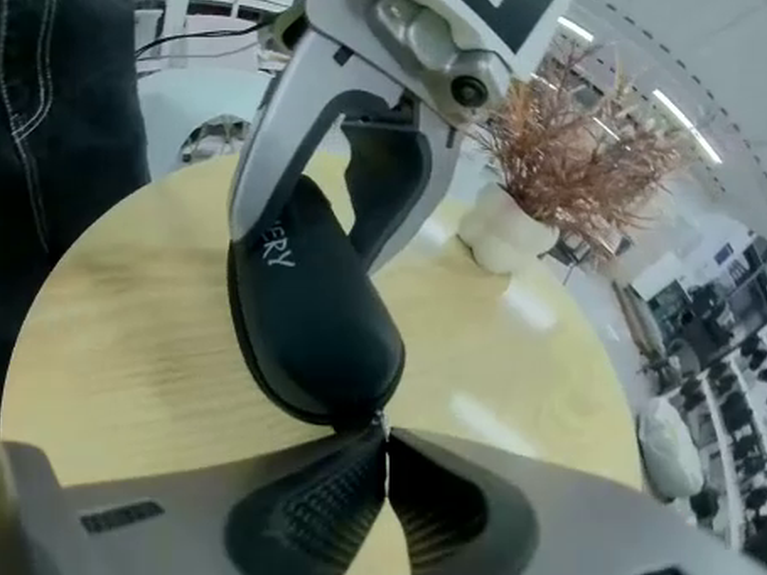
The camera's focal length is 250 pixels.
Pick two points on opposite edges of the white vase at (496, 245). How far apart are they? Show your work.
Real span: about 7.4 cm
Opposite edges: (480, 267), (522, 211)
Apparent span = sqrt((522 - 480)^2 + (267 - 211)^2) = 70 px
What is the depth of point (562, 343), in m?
0.265
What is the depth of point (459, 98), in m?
0.096
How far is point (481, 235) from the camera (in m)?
0.269
